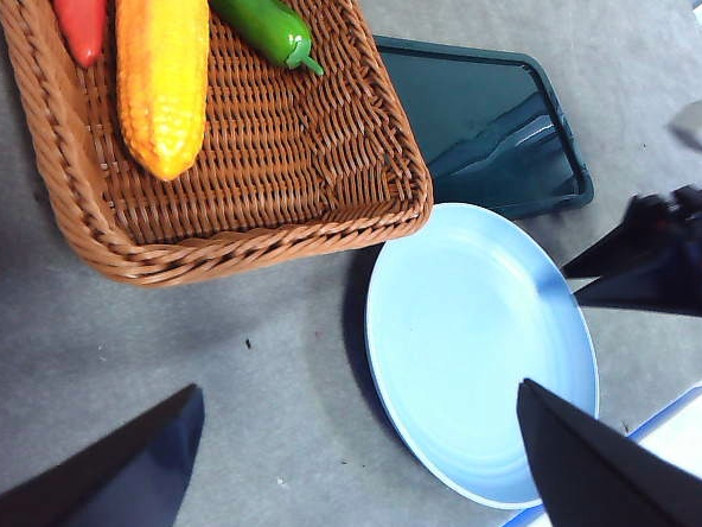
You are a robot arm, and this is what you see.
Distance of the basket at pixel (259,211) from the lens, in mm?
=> 315 mm
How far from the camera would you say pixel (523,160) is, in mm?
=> 483 mm
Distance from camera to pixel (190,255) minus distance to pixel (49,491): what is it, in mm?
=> 145 mm
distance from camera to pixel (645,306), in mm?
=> 363 mm
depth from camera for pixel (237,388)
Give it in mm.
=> 283 mm
